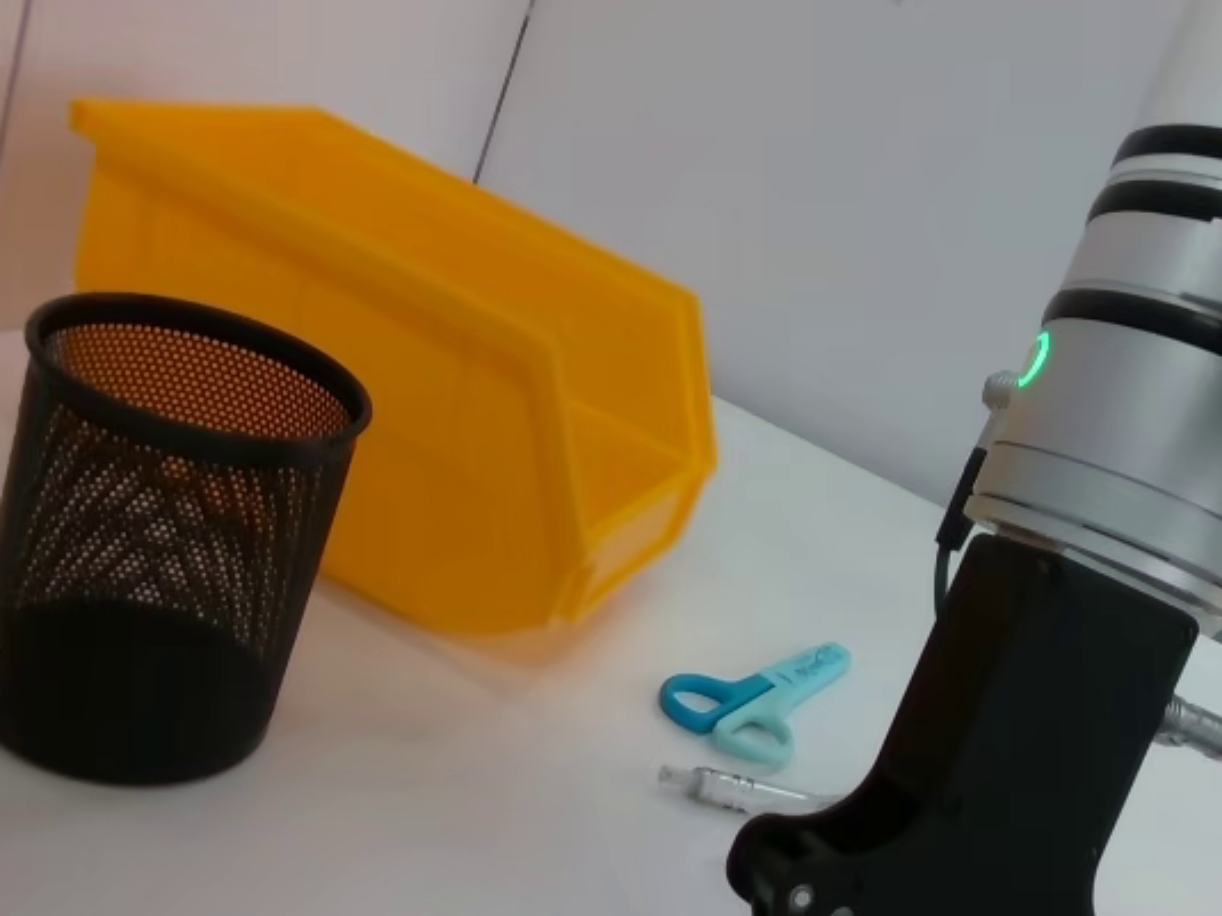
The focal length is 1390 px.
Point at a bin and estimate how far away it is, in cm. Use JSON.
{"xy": [400, 426], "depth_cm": 45.4}
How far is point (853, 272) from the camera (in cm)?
85.1
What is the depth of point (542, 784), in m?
0.43
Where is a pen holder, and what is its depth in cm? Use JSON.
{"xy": [172, 540], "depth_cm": 33.4}
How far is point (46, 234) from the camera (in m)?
0.56
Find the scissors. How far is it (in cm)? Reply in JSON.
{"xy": [752, 686], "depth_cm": 52.4}
